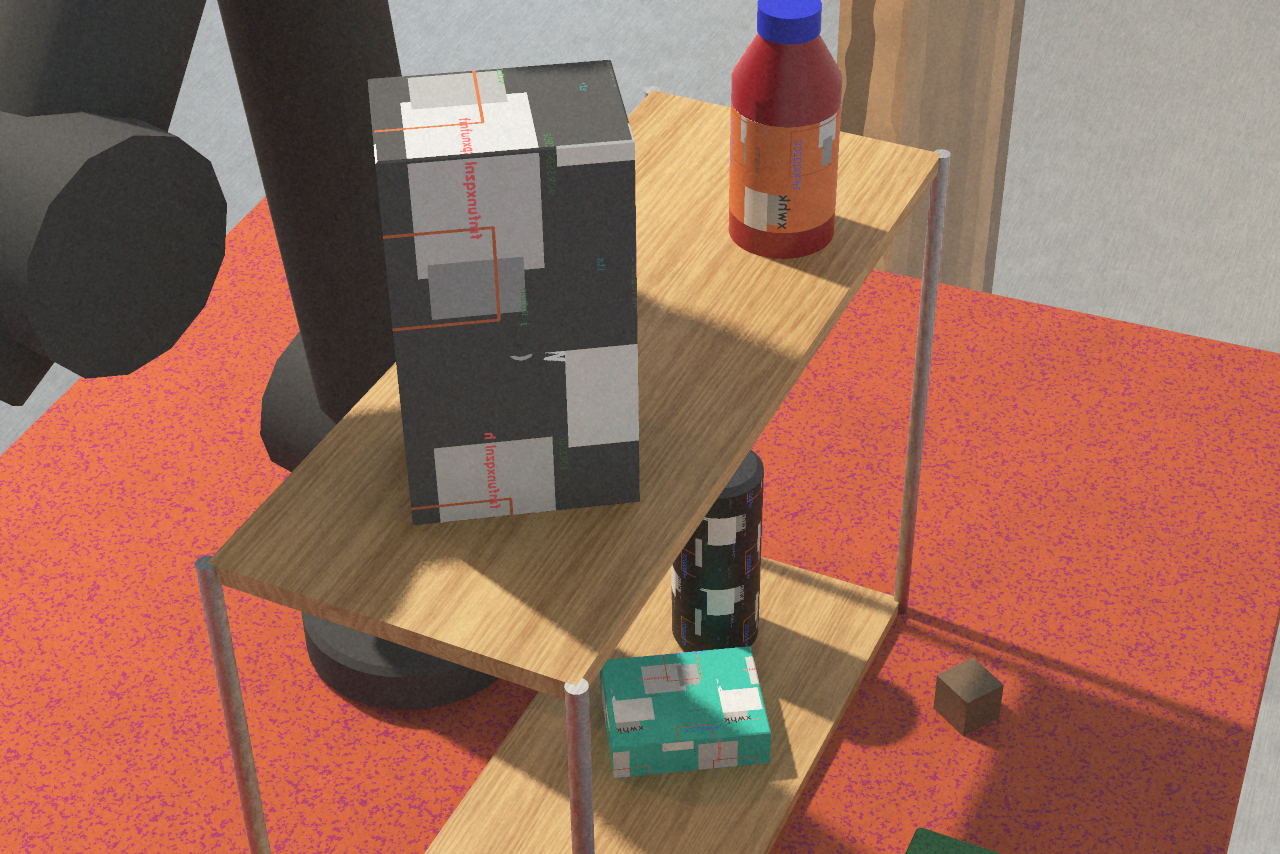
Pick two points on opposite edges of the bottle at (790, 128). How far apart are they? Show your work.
Physical size: about 5.2 cm
Edge pixels: (730, 127), (839, 130)
Size in pixels = sqrt((839 - 730)^2 + (130 - 127)^2) = 109 px
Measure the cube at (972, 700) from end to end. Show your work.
Physical size: about 4.1 cm
Edge pixels: (944, 672), (992, 720)
Size in pixels = sqrt((992 - 944)^2 + (720 - 672)^2) = 68 px
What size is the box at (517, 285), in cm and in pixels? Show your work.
Physical size: about 18.5 cm
Edge pixels: (496, 69), (540, 511)
Size in pixels = sqrt((540 - 496)^2 + (511 - 69)^2) = 444 px
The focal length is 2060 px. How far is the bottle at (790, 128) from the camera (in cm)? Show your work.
Depth = focal length * physical size / size in pixels = 2060 * 5.2 / 109 = 98.3 cm
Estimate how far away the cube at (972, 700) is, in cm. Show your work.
Depth = focal length * physical size / size in pixels = 2060 * 4.1 / 68 = 124.2 cm
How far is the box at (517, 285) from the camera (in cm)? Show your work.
Depth = focal length * physical size / size in pixels = 2060 * 18.5 / 444 = 85.8 cm
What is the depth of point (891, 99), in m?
1.913
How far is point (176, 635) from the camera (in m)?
1.281
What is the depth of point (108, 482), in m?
1.399
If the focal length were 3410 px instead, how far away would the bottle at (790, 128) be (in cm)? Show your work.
Depth = focal length * physical size / size in pixels = 3410 * 5.2 / 109 = 162.7 cm
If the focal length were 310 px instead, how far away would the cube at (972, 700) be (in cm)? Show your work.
Depth = focal length * physical size / size in pixels = 310 * 4.1 / 68 = 18.7 cm
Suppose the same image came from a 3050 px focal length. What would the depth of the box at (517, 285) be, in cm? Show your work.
Depth = focal length * physical size / size in pixels = 3050 * 18.5 / 444 = 127.1 cm
